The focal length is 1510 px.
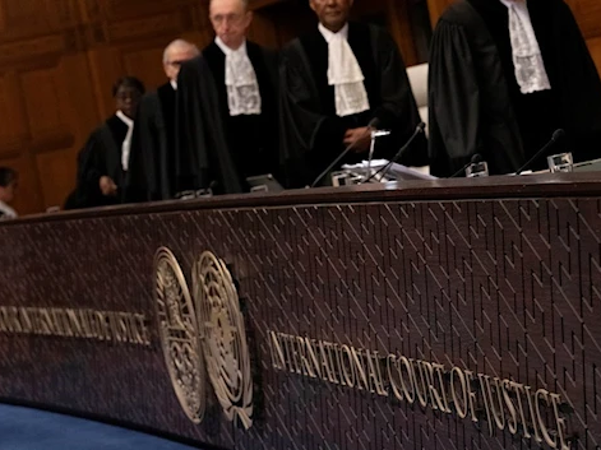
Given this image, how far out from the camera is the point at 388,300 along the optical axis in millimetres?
4070

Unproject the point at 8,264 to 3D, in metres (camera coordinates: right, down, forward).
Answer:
(-1.46, 0.20, 7.56)

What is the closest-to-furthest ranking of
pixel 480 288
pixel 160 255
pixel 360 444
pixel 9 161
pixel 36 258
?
pixel 480 288 < pixel 360 444 < pixel 160 255 < pixel 36 258 < pixel 9 161

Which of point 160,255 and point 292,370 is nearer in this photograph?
point 292,370

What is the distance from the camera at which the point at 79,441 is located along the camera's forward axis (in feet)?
20.7

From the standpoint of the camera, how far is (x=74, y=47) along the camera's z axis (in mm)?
13576

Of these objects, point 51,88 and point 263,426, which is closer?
point 263,426

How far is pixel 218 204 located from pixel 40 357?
236 centimetres

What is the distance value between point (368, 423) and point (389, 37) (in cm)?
353

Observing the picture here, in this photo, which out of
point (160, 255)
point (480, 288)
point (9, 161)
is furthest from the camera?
point (9, 161)

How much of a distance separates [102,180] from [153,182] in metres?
2.01

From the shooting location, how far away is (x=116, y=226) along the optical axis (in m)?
6.35

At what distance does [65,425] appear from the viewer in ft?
22.4

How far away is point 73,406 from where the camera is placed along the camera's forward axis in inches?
278

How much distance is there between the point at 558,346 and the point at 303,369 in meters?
1.65

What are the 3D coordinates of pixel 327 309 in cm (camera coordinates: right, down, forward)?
(8, 25, 450)

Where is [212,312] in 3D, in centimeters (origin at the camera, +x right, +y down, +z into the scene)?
(-31, 31, 534)

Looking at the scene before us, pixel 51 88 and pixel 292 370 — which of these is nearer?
pixel 292 370

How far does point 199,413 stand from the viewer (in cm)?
560

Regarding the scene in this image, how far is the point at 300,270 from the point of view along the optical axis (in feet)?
15.4

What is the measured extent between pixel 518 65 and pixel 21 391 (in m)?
3.11

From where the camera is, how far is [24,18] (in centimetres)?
1345

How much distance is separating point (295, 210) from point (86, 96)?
30.5 ft
